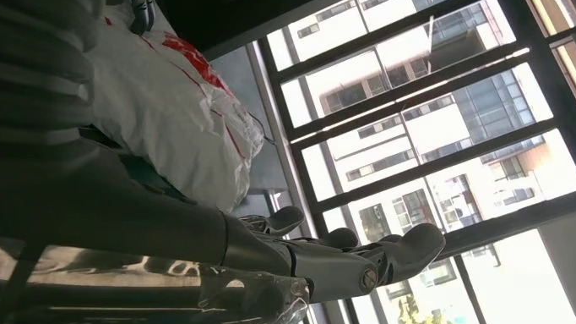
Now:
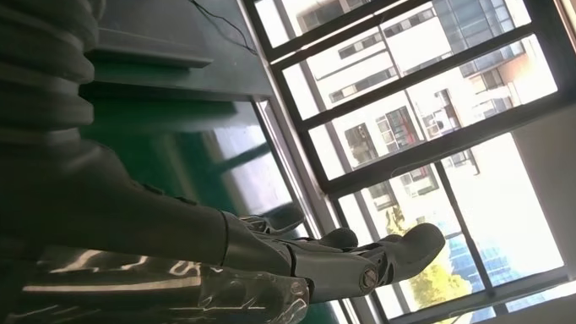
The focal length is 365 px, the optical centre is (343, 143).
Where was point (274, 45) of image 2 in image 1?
[296, 125]
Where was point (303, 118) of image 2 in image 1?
[319, 199]
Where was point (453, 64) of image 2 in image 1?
[472, 153]
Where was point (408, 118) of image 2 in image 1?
[425, 202]
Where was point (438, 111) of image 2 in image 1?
[456, 196]
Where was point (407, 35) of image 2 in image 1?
[426, 119]
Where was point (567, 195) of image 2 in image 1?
out of view
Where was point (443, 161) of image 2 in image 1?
[462, 252]
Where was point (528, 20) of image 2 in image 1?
[549, 115]
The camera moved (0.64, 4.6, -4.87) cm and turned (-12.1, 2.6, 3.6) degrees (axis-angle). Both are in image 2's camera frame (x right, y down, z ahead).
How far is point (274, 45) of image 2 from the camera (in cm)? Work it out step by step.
Same point in image 1: (296, 125)
Lens distortion: small
With the camera's turn undone = (296, 125) rotated by (12.1, -2.6, -3.6) degrees = (274, 49)
Shift in y = 49 − 45 = 4 px, too small to triangulate
Depth ≈ 281.5 cm
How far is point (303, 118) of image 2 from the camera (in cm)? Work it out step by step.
Same point in image 1: (319, 199)
Lens distortion: small
With the camera's turn undone = (319, 199) rotated by (12.1, -2.6, -3.6) degrees = (304, 123)
Shift in y = 123 − 118 = 5 px, too small to triangulate
Depth ≈ 281.2 cm
